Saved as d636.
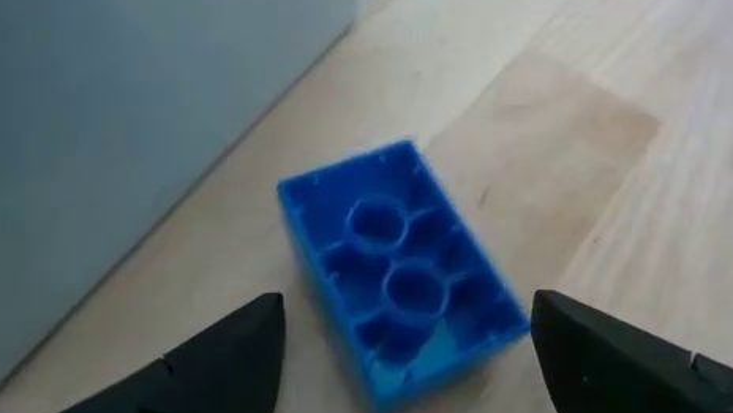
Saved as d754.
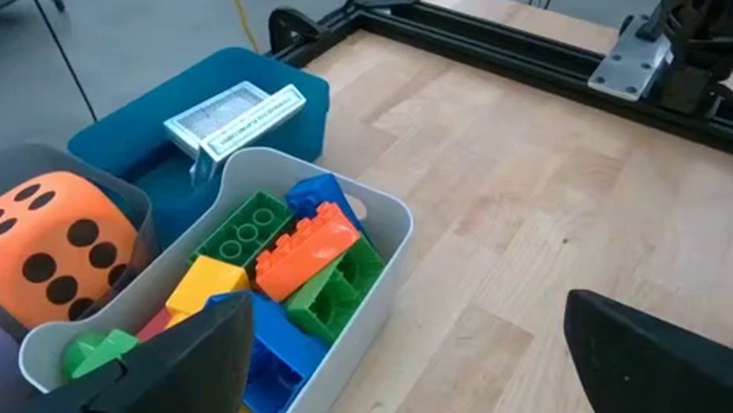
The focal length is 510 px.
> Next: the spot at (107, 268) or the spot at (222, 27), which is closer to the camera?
The spot at (107, 268)
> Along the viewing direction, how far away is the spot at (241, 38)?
237.3 centimeters
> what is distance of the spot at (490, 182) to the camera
44.6 centimeters
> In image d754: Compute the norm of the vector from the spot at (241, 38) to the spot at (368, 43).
194.2 centimeters
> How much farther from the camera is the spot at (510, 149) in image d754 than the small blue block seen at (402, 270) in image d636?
37.9 centimeters
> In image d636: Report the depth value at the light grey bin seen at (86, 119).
8.0 centimeters
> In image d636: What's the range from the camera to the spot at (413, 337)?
9.3 centimeters
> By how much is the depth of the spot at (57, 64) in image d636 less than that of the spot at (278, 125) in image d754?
31.1 centimeters
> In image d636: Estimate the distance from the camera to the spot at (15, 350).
9.7 centimeters
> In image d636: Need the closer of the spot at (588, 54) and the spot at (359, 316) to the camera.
The spot at (359, 316)
